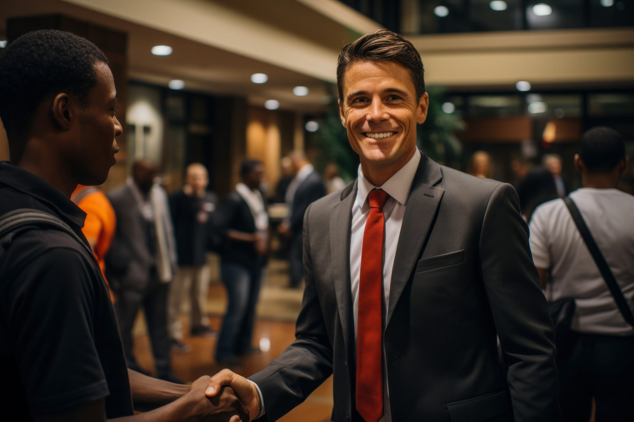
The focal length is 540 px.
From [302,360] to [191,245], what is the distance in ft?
15.4

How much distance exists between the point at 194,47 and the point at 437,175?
18.6 feet

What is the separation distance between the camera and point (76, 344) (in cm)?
97

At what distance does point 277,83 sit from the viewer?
984 centimetres

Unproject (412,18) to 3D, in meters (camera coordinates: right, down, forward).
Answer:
(1.96, -3.96, 11.07)

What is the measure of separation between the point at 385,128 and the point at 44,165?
95cm

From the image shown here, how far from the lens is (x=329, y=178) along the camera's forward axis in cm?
1011

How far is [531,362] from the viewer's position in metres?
1.47

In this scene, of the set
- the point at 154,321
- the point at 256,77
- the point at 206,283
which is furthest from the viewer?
the point at 256,77

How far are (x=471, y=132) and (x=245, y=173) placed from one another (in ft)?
24.2

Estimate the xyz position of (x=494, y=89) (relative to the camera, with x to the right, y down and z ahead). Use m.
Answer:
(3.78, -2.59, 11.41)

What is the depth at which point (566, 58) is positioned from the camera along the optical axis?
1010cm

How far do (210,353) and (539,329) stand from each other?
4603mm

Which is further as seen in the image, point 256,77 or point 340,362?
point 256,77

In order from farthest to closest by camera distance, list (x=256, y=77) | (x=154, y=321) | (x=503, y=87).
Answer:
1. (x=503, y=87)
2. (x=256, y=77)
3. (x=154, y=321)

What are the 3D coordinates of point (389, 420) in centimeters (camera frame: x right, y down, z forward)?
(22, 62, 160)

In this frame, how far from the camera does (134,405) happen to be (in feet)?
4.93

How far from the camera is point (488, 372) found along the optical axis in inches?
60.6

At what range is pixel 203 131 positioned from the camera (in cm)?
1148

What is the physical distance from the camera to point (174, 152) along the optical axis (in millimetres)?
10602

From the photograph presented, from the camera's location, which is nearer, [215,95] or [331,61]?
[331,61]

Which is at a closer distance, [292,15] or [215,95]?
[292,15]

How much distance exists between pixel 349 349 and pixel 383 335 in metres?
0.13
